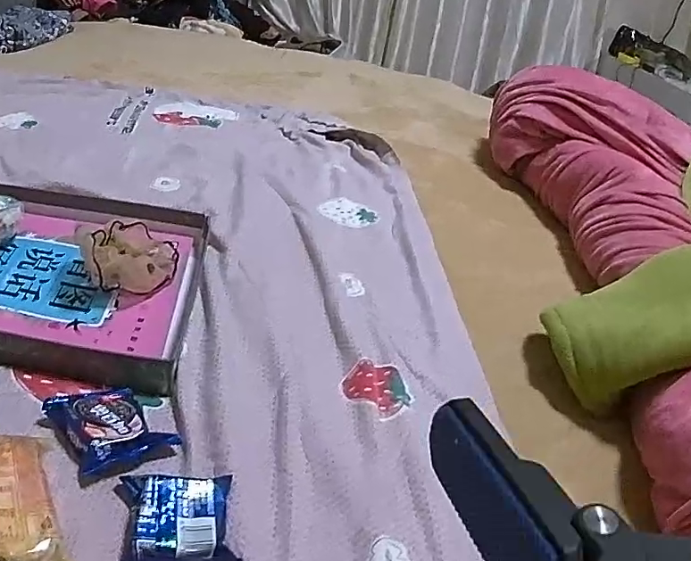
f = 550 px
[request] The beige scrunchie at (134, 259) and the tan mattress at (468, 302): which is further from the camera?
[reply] The tan mattress
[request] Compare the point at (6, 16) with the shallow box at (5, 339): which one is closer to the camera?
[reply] The shallow box at (5, 339)
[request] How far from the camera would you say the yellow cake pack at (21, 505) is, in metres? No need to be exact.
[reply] 0.25 metres
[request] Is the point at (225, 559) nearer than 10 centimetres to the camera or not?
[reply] No
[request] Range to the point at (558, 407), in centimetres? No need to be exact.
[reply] 50 centimetres
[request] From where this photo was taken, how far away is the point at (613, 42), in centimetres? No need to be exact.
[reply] 277 centimetres
